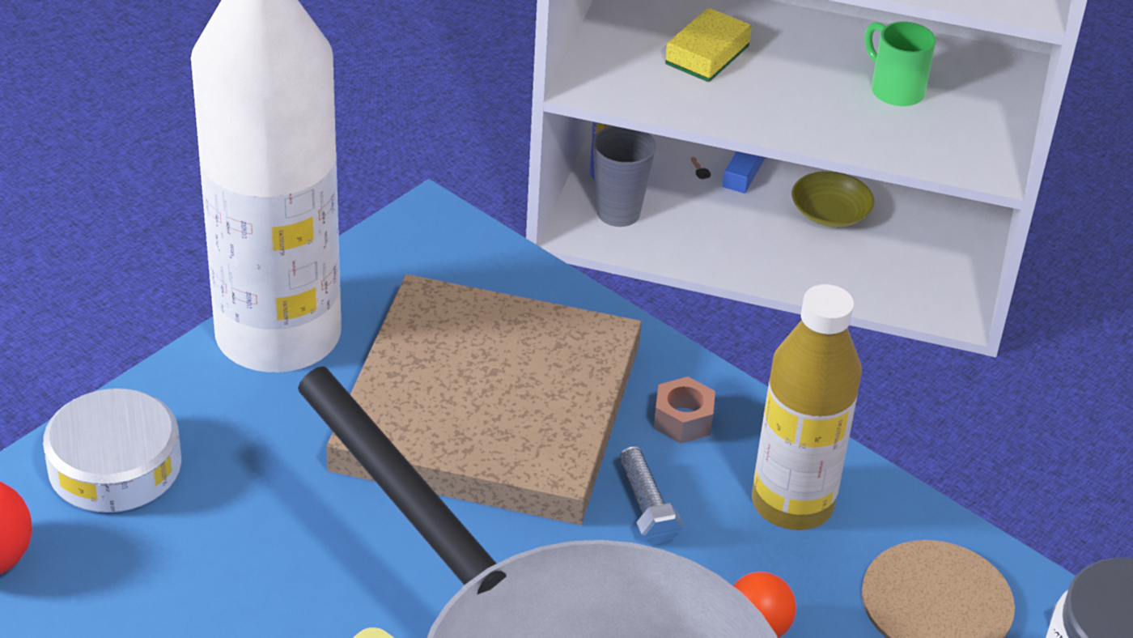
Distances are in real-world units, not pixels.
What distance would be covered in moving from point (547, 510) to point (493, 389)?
0.330ft

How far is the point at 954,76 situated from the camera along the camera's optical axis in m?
2.653

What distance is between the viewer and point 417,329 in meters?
1.456

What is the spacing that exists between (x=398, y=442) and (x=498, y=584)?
209mm

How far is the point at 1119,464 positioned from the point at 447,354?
1.309 m

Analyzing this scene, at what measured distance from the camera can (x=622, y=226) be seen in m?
2.768

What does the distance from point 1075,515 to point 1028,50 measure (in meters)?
0.624

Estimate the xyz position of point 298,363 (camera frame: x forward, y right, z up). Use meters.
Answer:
(1.453, -0.184, -0.031)

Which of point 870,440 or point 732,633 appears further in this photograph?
point 870,440

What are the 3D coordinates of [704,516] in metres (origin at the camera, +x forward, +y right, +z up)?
(1.374, 0.090, -0.128)

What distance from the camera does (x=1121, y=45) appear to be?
3.159m

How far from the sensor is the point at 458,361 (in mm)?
1434

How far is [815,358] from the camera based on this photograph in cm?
128.0

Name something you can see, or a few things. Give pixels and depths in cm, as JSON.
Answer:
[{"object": "box", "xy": [495, 395], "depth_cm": 141.1}, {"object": "coaster", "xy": [936, 593], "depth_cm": 133.0}]

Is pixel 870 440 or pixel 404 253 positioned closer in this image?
pixel 404 253

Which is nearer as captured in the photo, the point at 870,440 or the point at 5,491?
the point at 5,491

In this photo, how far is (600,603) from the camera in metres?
1.231

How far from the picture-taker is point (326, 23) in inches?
122.14
